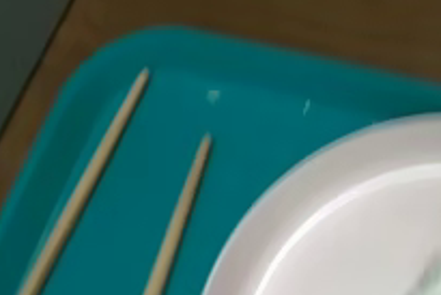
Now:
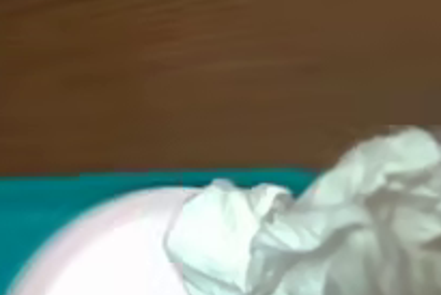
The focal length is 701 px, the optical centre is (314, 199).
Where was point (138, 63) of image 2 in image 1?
out of view
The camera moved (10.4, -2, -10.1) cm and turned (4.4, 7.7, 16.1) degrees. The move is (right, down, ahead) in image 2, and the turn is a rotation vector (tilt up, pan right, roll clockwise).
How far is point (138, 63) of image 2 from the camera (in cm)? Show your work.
Same point in image 1: out of view, so can't triangulate
Estimated depth ≈ 43.7 cm
